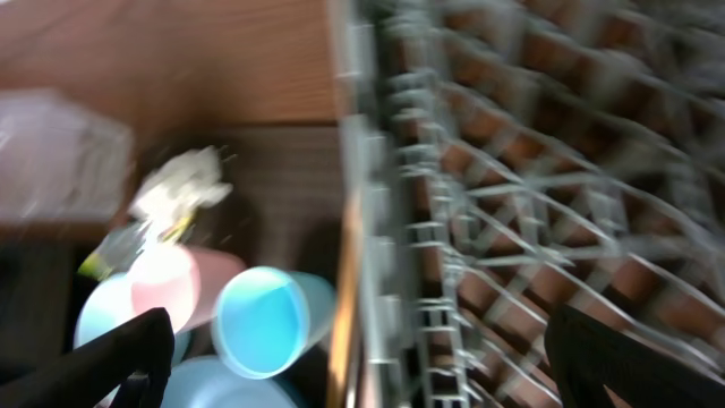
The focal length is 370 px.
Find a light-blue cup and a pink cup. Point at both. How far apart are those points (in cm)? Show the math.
Light-blue cup: at (275, 304), depth ≈ 32.5 cm
Pink cup: at (179, 275), depth ≈ 30.8 cm
Difference in the image plane ≈ 8.2 cm
Depth difference = 32.5 − 30.8 = 1.7 cm
Total distance = √(difference in the image plane² + depth difference²) = √(8.2² + 1.7²) = 8.4 cm
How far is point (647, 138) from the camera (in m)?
0.256
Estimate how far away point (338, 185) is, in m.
0.348
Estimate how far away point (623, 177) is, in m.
0.261
